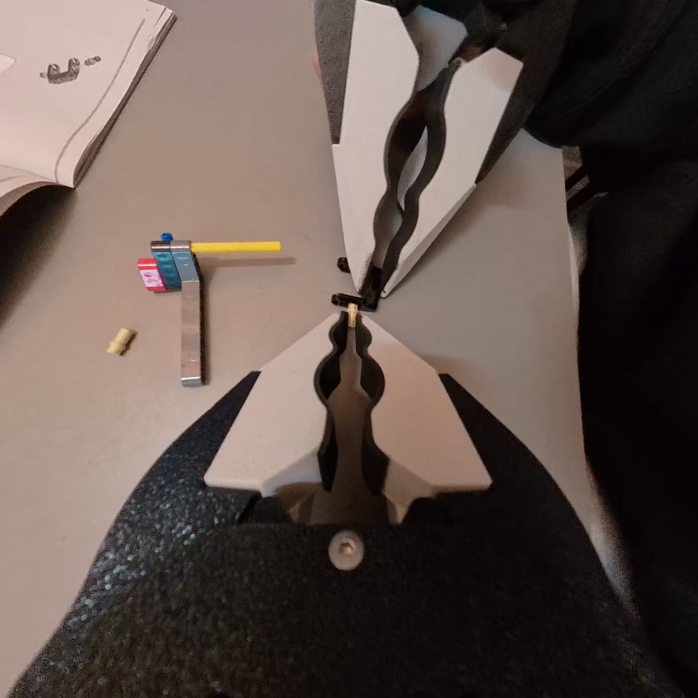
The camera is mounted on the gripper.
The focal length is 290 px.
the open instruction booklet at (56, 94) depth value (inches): 6.2
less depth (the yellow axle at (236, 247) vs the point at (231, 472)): point at (231, 472)
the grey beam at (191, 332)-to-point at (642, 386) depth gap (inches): 1.3
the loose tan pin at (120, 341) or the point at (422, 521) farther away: loose tan pin at (120, 341)
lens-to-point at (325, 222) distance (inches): 6.6
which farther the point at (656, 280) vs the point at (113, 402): point at (656, 280)
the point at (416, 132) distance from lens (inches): 7.5
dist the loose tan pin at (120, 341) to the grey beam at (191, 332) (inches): 1.2
